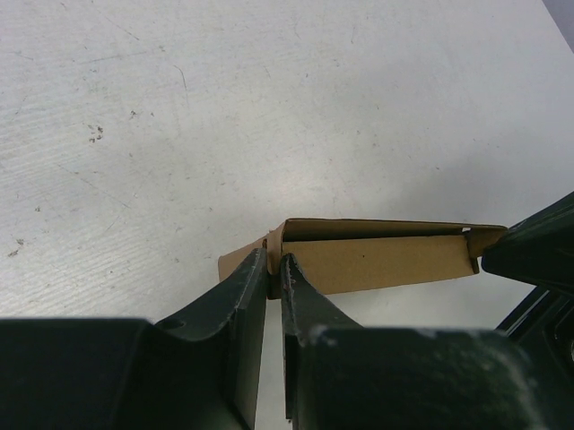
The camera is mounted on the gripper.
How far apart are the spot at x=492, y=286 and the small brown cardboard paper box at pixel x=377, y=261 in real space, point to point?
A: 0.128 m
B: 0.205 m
B
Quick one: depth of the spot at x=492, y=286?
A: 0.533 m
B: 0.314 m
B
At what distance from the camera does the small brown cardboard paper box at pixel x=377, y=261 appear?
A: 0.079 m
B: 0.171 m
B
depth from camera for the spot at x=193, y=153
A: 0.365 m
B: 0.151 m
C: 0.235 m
C
